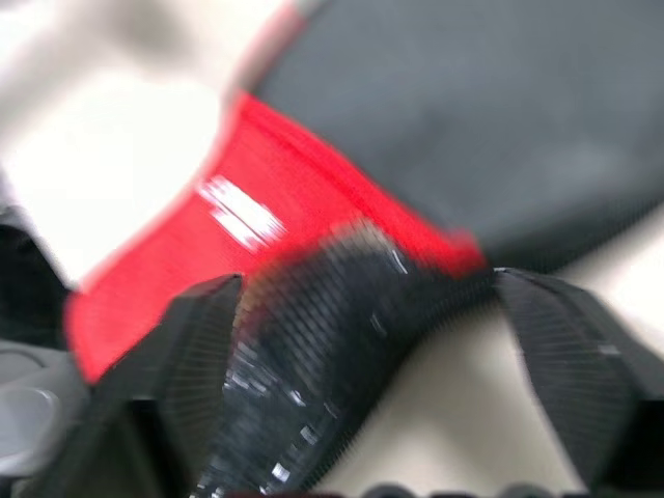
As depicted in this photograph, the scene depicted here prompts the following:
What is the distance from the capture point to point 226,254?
15.4 centimetres

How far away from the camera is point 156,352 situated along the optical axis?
0.218 ft

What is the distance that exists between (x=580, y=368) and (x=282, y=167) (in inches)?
4.71

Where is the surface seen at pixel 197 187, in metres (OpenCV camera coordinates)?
(-0.054, -0.025, 0.170)

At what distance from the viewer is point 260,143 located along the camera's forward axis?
6.51 inches

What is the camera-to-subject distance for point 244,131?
17.0cm

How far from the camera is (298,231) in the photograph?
0.147 metres

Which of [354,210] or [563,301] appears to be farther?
[354,210]

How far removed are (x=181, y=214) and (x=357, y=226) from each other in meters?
0.076

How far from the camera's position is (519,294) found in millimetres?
96

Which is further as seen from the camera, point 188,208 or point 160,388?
point 188,208

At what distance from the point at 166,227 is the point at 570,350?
148 mm

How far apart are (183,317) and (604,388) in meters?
0.072

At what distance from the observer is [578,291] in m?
0.080

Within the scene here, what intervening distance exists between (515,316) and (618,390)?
0.036 meters

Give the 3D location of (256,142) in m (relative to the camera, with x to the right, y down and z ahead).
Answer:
(-0.029, -0.042, 0.166)

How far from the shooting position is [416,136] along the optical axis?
0.153m

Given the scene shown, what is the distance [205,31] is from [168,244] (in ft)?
0.455

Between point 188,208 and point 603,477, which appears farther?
point 188,208

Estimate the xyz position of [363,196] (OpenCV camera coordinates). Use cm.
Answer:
(1.3, -1.8, 14.6)

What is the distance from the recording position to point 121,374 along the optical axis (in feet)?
0.207
